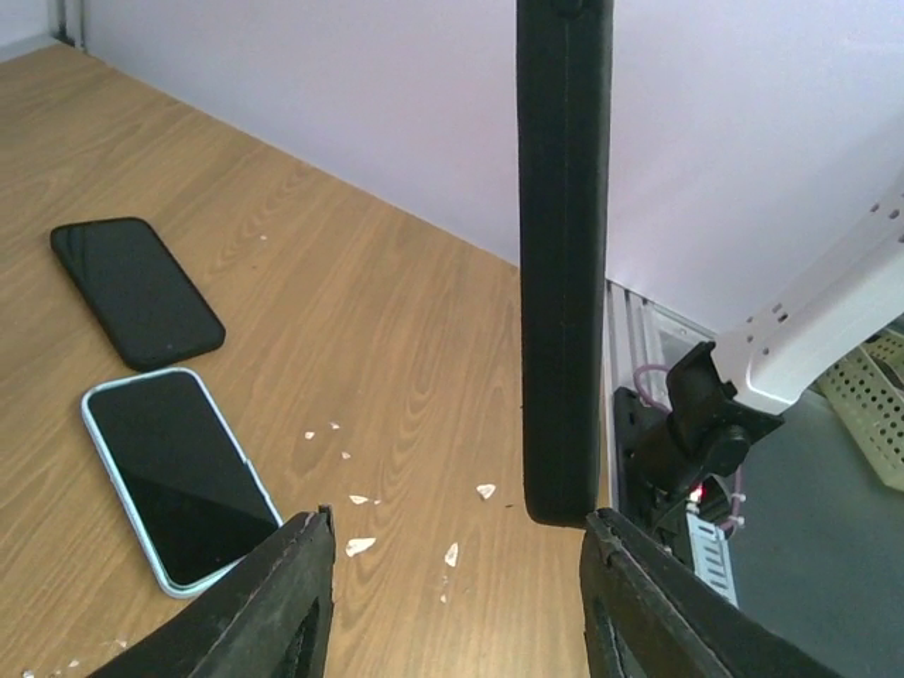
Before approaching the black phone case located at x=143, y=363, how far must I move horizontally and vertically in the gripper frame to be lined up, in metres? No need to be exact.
0.22 metres to the left; 0.11 metres down
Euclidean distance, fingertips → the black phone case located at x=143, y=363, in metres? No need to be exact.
approximately 0.37 metres
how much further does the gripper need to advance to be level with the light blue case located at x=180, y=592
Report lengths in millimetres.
approximately 146 millimetres
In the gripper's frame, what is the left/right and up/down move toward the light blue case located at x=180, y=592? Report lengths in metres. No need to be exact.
0.15 metres to the left; 0.19 metres down
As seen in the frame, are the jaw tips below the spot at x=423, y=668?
no
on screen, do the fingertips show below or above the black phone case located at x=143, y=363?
below
